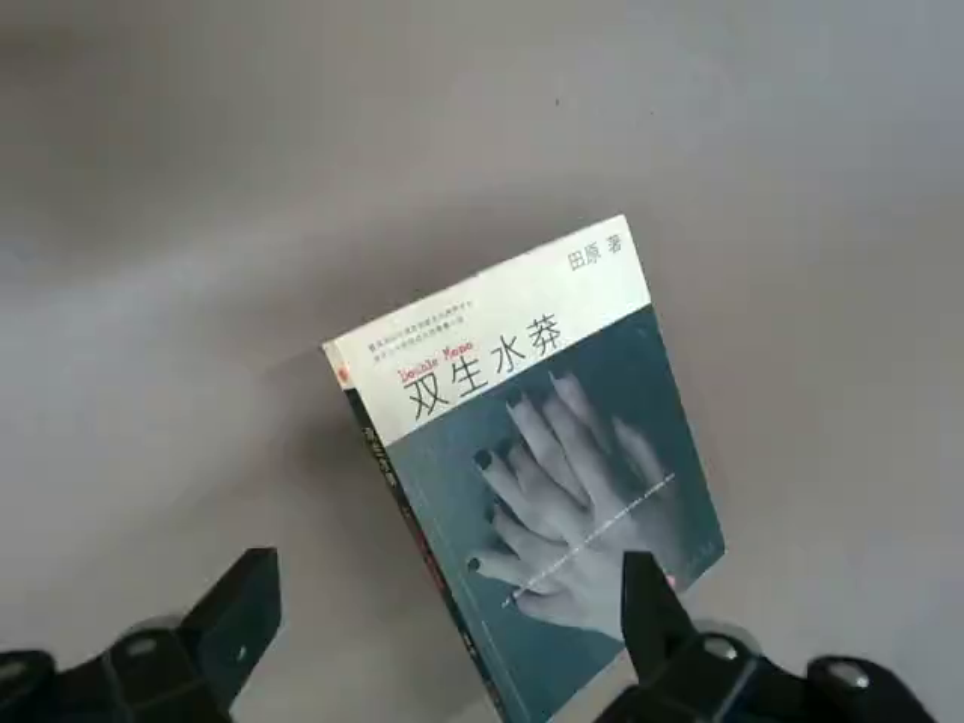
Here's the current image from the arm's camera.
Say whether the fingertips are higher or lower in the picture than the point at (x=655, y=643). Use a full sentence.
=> In the picture, the fingertips appear higher than the point at (x=655, y=643).
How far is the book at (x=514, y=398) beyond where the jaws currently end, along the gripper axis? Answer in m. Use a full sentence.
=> Moving straight along its axis, the tool tip reaches the level of the book at (x=514, y=398) after 0.127 m.
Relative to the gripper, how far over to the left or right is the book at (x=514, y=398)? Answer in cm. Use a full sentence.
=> The left/right gap between the gripper fingers and the book at (x=514, y=398) measures 2.0 cm right.
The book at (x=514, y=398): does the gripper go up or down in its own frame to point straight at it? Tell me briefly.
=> You'd move up.
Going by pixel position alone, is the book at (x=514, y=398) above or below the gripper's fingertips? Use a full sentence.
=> In the image, the book at (x=514, y=398) is above the gripper's fingertips.
